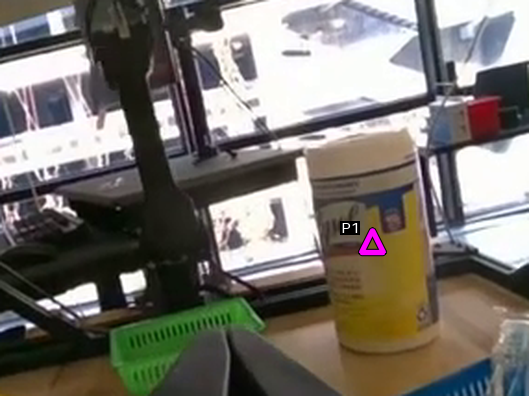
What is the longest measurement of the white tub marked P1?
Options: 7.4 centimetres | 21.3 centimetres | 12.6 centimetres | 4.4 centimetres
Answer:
21.3 centimetres
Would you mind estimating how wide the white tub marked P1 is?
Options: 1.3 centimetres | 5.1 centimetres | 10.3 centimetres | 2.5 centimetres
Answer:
10.3 centimetres
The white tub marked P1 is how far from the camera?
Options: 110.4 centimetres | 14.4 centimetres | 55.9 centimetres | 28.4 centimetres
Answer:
55.9 centimetres
